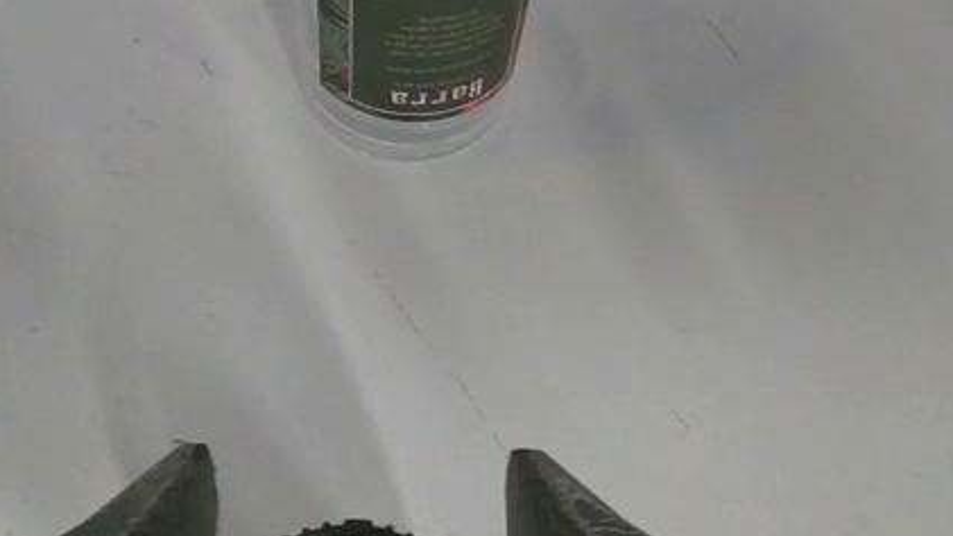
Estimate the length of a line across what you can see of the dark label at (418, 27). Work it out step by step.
Actual span: about 7.6 cm
Edge pixels: (317, 29), (521, 25)
Apparent span = sqrt((521 - 317)^2 + (29 - 25)^2) = 204 px
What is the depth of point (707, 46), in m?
0.451
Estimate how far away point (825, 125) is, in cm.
43.3
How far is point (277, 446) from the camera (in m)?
0.367
